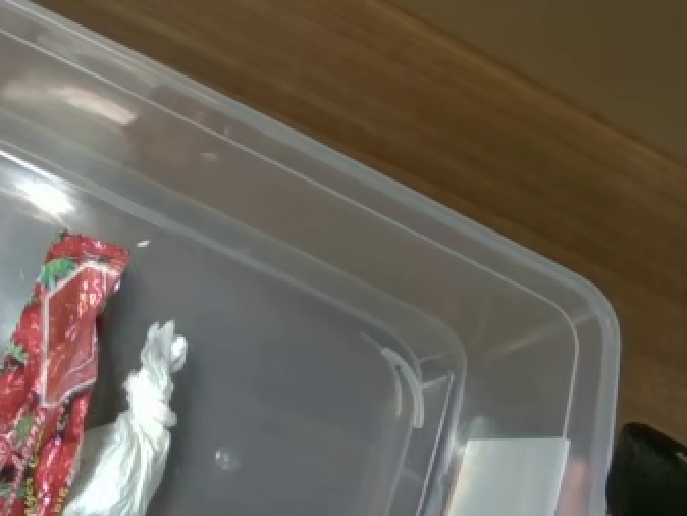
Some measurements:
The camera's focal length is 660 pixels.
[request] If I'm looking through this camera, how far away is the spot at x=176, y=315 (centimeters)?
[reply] 28.9
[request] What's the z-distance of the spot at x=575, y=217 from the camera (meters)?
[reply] 0.384
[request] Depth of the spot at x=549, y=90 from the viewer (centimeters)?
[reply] 41.2
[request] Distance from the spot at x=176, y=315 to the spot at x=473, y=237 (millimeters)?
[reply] 135
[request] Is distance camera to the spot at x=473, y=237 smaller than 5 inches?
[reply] nope
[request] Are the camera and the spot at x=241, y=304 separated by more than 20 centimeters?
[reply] yep
